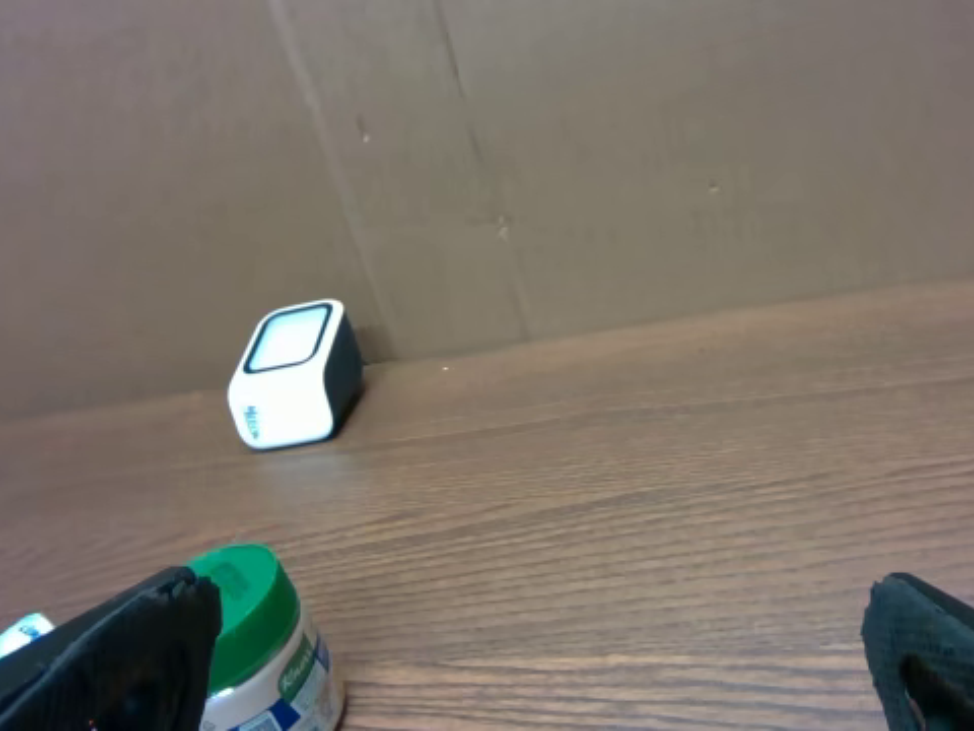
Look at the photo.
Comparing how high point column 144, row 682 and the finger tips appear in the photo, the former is lower.
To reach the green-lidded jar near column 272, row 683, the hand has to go left.
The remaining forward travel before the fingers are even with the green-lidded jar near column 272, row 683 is 114 mm.
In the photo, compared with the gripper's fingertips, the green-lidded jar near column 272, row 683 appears lower.
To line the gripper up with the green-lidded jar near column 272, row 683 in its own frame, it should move 114 mm to the left and 156 mm down.
